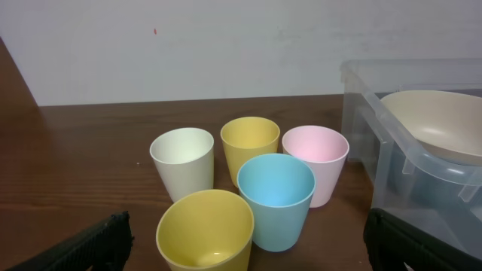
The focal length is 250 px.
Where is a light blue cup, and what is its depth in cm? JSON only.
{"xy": [276, 183], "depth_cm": 27.9}
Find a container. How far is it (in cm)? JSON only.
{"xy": [427, 190], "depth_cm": 21.6}
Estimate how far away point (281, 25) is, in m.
0.51
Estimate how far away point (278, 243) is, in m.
0.25
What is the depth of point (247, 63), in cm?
55.0
